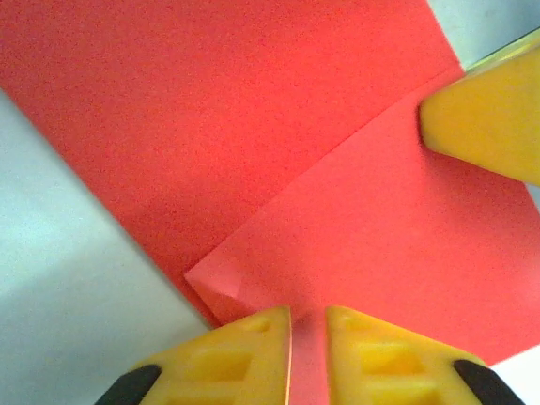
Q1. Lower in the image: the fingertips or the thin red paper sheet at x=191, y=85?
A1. In the image, the fingertips appear lower than the thin red paper sheet at x=191, y=85.

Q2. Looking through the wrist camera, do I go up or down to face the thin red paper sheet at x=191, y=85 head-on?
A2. Move up in the image.

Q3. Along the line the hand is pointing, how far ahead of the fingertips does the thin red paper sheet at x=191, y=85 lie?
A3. It's 0.012 m.

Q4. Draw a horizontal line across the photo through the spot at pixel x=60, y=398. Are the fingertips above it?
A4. Yes.

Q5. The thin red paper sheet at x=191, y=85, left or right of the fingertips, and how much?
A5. Should be 0.025 m to the left.

